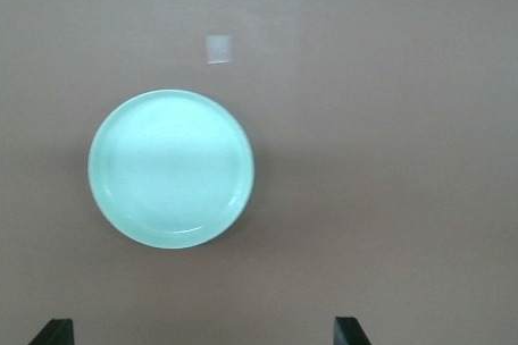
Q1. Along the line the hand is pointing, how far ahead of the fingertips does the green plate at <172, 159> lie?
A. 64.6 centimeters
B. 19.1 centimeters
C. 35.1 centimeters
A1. C.

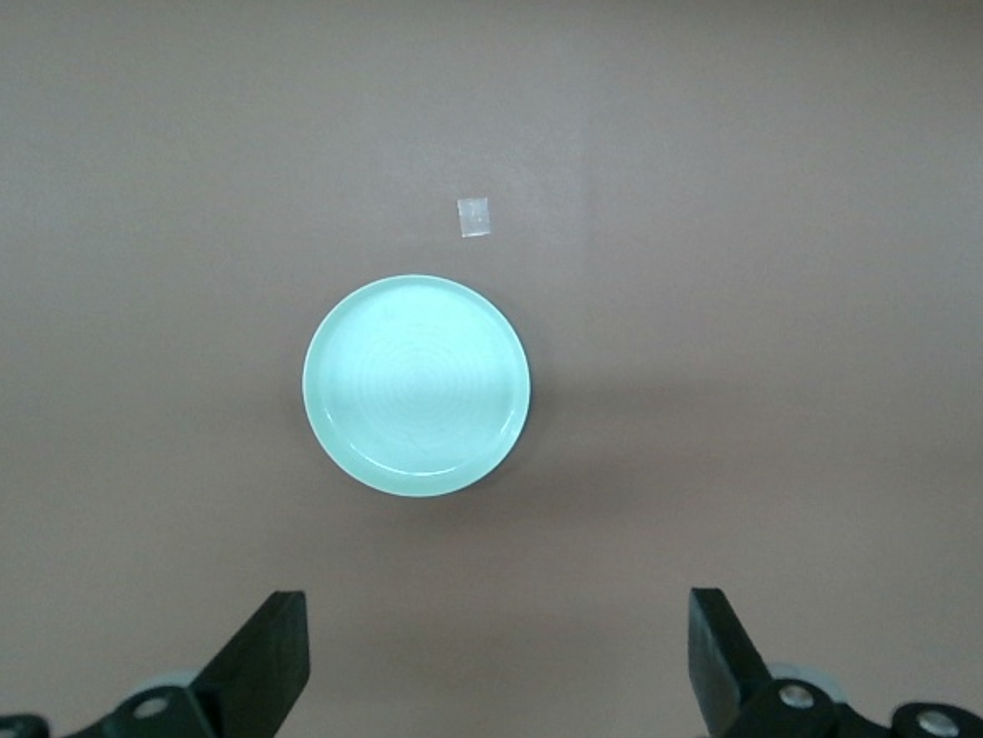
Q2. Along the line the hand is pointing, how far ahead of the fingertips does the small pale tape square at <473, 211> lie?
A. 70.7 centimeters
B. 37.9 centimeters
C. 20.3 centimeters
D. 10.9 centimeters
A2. B.

